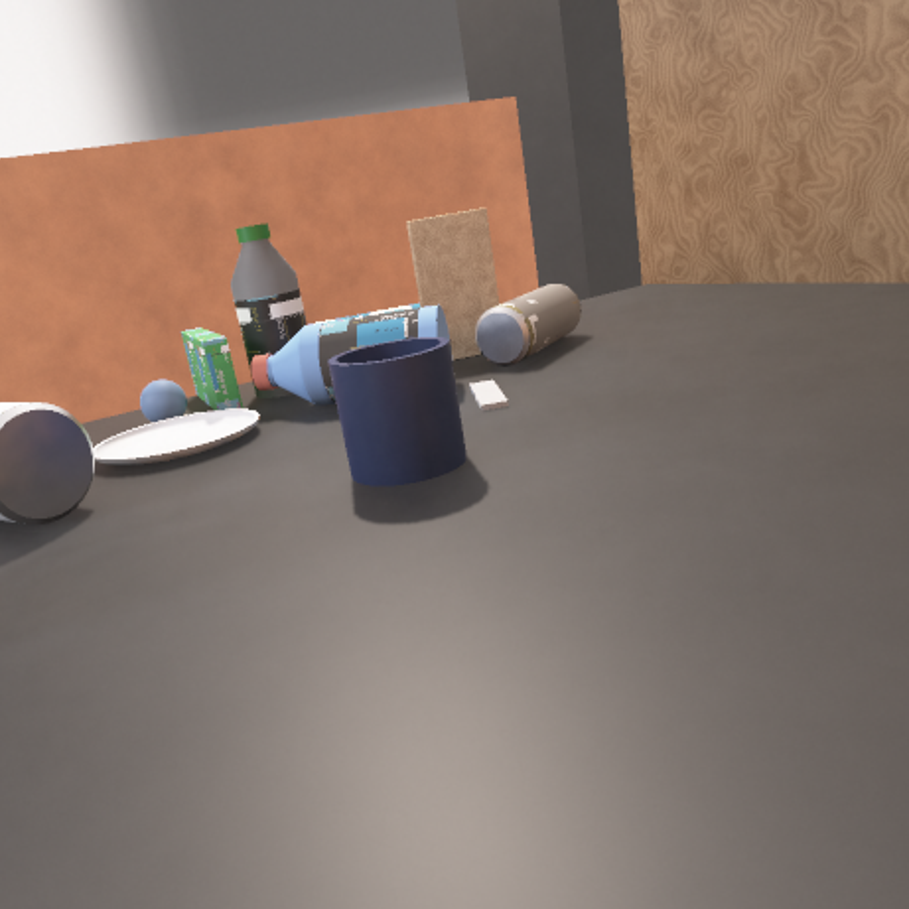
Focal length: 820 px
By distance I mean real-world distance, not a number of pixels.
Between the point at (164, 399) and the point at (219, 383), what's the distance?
4.9 cm
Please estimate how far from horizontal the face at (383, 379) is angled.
90 degrees
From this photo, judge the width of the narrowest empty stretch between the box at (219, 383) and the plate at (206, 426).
2.5 cm
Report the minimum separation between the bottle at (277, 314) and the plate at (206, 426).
8.2 cm
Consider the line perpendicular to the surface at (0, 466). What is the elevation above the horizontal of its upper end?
0 degrees
